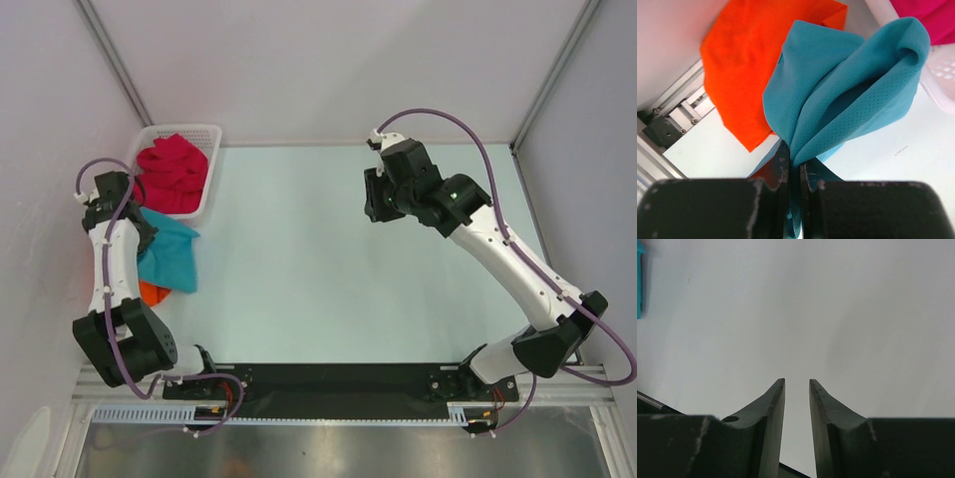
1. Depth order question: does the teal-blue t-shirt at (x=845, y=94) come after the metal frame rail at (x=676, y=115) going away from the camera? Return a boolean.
False
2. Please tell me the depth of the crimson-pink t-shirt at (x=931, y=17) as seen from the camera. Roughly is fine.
About 23 cm from the camera.
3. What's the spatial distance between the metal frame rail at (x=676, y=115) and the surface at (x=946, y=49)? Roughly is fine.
I'd say 42 cm.
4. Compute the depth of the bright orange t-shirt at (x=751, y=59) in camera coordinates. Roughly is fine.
24 cm from the camera.
